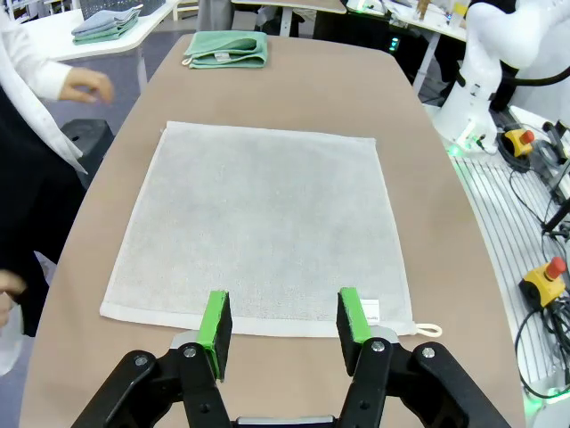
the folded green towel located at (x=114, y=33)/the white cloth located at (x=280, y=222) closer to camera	the white cloth
